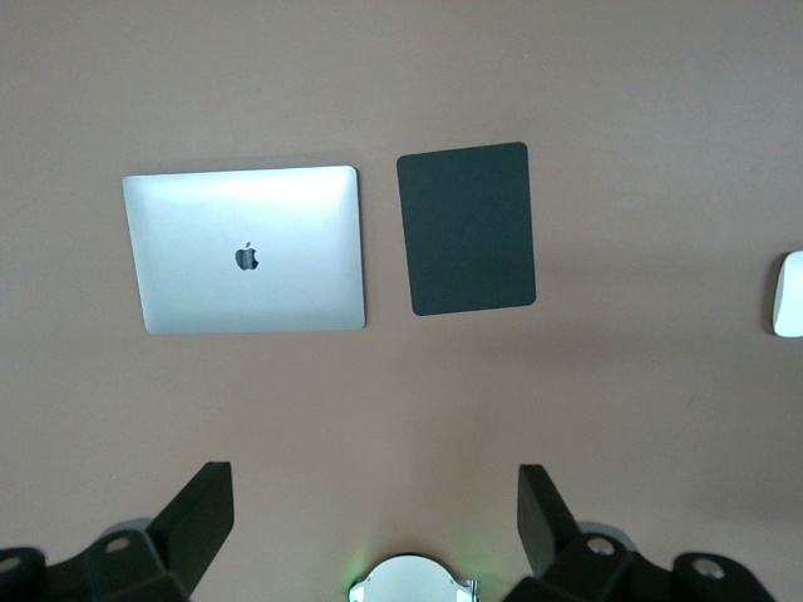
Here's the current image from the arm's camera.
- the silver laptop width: 21.2 centimetres
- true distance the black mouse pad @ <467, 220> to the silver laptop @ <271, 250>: 25.7 centimetres
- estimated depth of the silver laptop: 63.6 centimetres
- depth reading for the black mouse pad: 62.5 centimetres
